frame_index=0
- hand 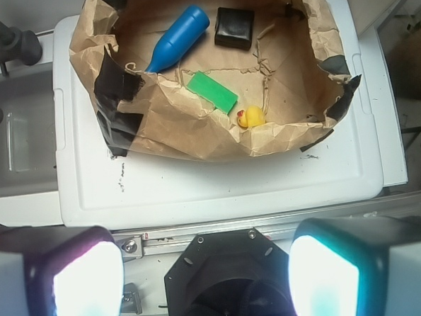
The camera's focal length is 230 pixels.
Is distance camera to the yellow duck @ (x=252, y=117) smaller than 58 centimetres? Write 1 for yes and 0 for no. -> 1
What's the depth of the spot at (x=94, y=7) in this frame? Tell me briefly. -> It's 18.9 centimetres away.
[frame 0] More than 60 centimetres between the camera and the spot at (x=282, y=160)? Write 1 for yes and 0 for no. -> 0
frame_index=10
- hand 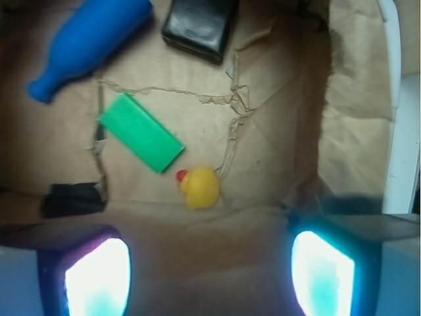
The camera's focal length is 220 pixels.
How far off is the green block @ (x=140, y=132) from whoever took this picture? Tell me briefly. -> Approximately 16.2 centimetres.
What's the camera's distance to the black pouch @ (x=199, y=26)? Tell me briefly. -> It's roughly 14.4 centimetres from the lens.
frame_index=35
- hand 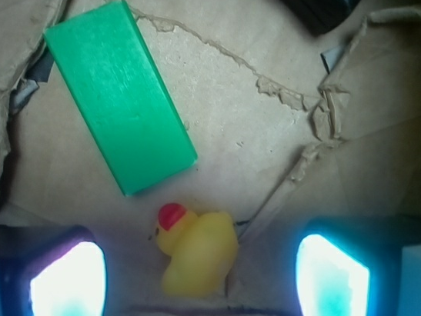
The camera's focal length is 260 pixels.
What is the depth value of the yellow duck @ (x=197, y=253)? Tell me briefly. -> 8.2 centimetres from the camera.
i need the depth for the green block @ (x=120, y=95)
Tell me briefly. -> Depth: 8.1 centimetres.
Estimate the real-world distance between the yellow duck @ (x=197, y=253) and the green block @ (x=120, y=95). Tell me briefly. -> Straight line: 5.7 centimetres.
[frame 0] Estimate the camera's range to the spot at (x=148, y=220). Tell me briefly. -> It's 28.4 centimetres away.
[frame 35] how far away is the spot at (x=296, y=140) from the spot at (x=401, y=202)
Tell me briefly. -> Approximately 5.5 centimetres.
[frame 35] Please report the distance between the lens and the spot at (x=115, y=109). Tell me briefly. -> Roughly 8.1 centimetres from the viewpoint.
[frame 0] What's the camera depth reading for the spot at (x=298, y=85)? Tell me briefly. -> 29.8 centimetres.
